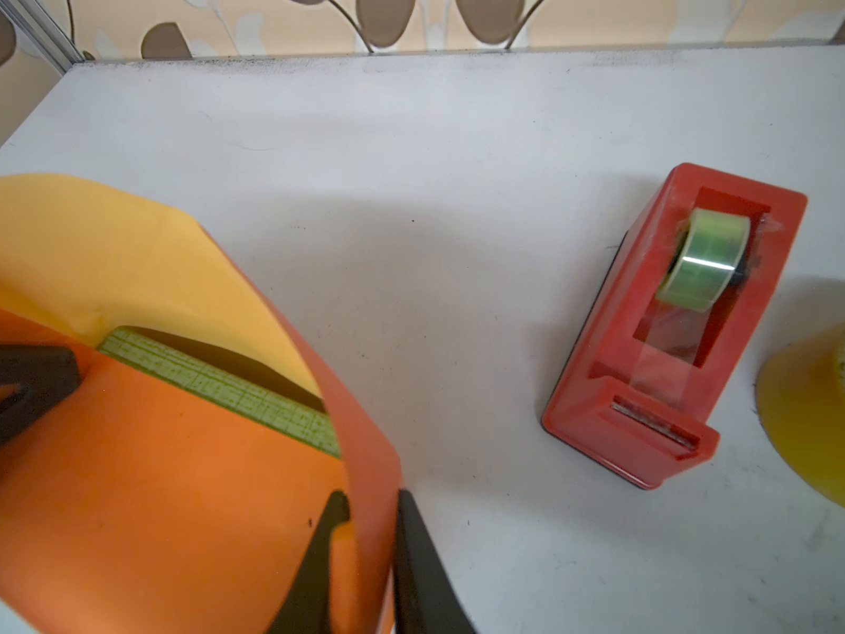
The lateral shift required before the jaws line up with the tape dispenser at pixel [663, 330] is 146 millimetres to the right.
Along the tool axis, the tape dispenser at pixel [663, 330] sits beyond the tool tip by 88 millimetres.
